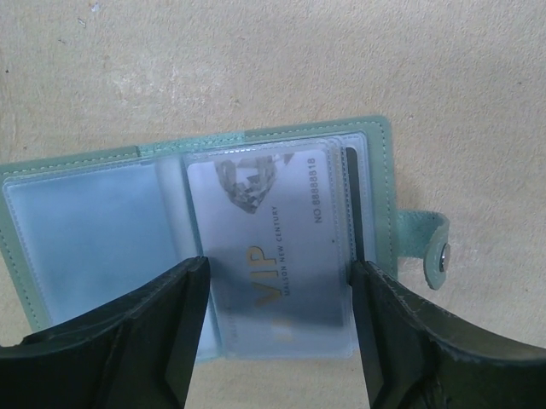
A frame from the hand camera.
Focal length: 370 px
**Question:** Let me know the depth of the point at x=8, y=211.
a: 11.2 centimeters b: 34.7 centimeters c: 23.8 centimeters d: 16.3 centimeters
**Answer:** d

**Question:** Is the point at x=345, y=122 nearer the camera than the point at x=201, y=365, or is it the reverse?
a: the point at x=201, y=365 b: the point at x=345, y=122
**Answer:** b

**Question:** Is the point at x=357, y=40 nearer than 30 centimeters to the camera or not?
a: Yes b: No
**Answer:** a

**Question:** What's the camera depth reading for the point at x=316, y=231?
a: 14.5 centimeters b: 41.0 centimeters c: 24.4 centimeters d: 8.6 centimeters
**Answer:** a

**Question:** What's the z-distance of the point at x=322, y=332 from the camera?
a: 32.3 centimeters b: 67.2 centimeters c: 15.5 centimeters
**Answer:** c

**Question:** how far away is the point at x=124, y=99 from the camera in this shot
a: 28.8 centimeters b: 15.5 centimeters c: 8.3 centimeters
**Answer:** b

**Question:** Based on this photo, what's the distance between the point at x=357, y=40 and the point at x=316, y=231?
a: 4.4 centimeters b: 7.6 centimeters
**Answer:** b

